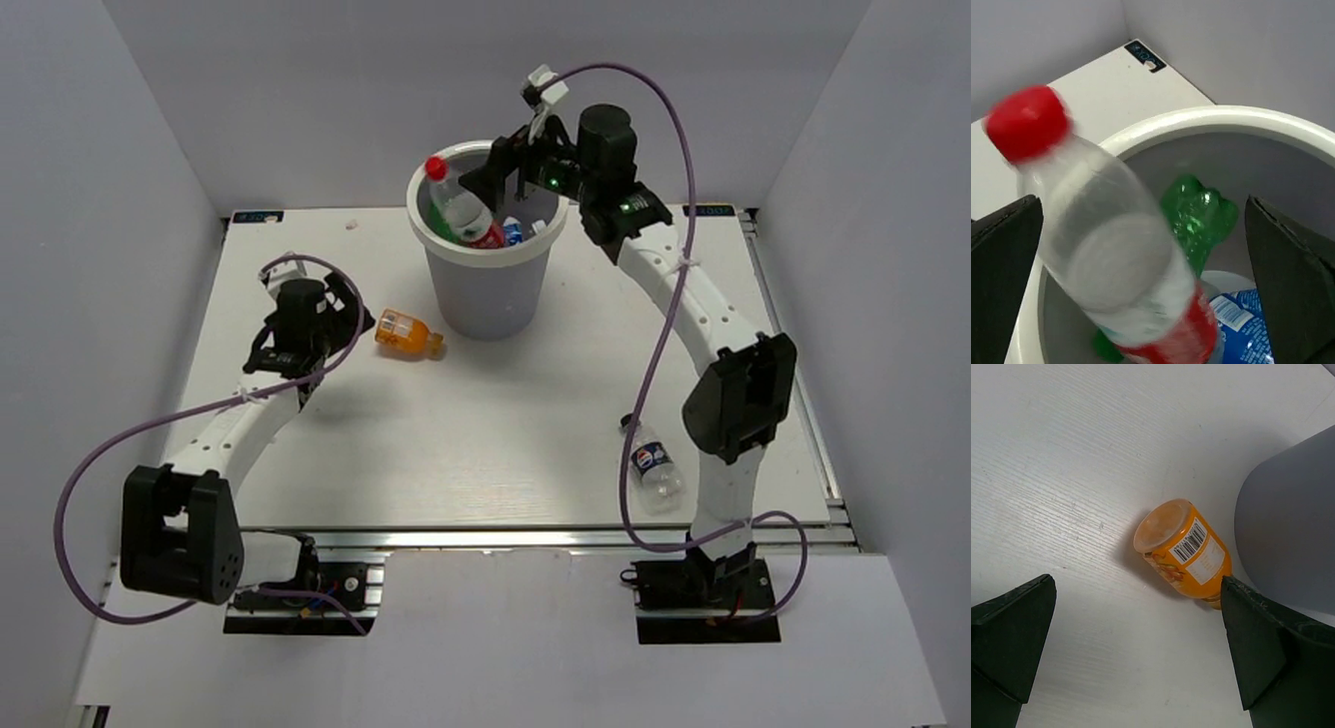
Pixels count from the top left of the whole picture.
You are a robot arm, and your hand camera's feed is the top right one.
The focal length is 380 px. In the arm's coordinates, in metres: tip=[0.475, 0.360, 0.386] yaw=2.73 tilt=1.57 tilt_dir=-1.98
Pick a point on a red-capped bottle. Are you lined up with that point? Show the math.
Red-capped bottle: pixel (1111, 254)
Spot straight below the gripper: (1154, 261)
Gap right in the picture ≈ -0.020 m
Gap up in the picture ≈ -0.002 m
Picture right, in the arm's axes = (cos(yaw), sin(yaw)) = (cos(2.73), sin(2.73)) = (-0.916, 0.400)
Picture up, in the arm's axes = (-sin(yaw), cos(yaw)) = (-0.400, -0.916)
Move = gap right × picture right + gap up × picture up = -0.020 × (-0.916, 0.400) + (-0.002) × (-0.400, -0.916) = (0.019, -0.006) m
Goal = tip + move = (0.475, 0.360) + (0.019, -0.006) = (0.494, 0.354) m
Length of the move = √(0.019² + (-0.006)²) = 0.01992 m
Lined up (within 0.02 m)? 0.01992 < 0.02, so yes
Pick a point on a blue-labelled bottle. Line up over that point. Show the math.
Blue-labelled bottle: pixel (1246, 341)
Spot straight below the gripper: (1154, 261)
Gap right in the picture ≈ 0.057 m
Gap up in the picture ≈ -0.007 m
Picture right, in the arm's axes = (cos(yaw), sin(yaw)) = (cos(2.73), sin(2.73)) = (-0.916, 0.400)
Picture up, in the arm's axes = (-sin(yaw), cos(yaw)) = (-0.400, -0.916)
Move = gap right × picture right + gap up × picture up = 0.057 × (-0.916, 0.400) + (-0.007) × (-0.400, -0.916) = (-0.049, 0.029) m
Goal = tip + move = (0.475, 0.360) + (-0.049, 0.029) = (0.426, 0.389) m
Length of the move = √((-0.049)² + 0.029²) = 0.057 m
Lined up before the move (within 0.02 m)? 0.057 ≥ 0.02, so no
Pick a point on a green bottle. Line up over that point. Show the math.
Green bottle: pixel (1199, 215)
Spot straight below the gripper: (1154, 261)
Gap right in the picture ≈ 0.028 m
Gap up in the picture ≈ 0.081 m
Picture right, in the arm's axes = (cos(yaw), sin(yaw)) = (cos(2.73), sin(2.73)) = (-0.916, 0.400)
Picture up, in the arm's axes = (-sin(yaw), cos(yaw)) = (-0.400, -0.916)
Move = gap right × picture right + gap up × picture up = 0.028 × (-0.916, 0.400) + 0.081 × (-0.400, -0.916) = (-0.058, -0.063) m
Goal = tip + move = (0.475, 0.360) + (-0.058, -0.063) = (0.417, 0.297) m
Length of the move = √((-0.058)² + (-0.063)²) = 0.086 m
Lined up before the move (within 0.02 m)? 0.086 ≥ 0.02, so no
